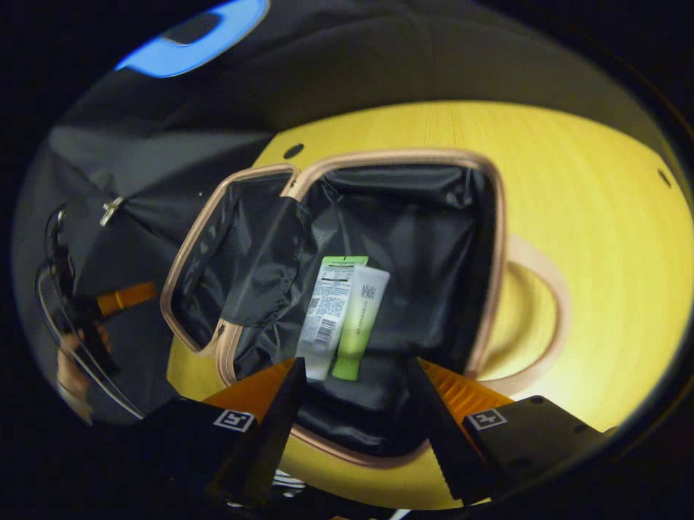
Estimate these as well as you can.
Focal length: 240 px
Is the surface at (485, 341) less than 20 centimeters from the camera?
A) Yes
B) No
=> A
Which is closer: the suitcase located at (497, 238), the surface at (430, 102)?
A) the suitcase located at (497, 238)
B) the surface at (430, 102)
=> A
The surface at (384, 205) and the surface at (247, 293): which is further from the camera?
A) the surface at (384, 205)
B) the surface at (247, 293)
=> A
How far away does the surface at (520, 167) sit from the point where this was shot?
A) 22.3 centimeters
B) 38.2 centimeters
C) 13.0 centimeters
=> A
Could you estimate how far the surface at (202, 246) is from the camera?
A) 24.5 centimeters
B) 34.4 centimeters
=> B
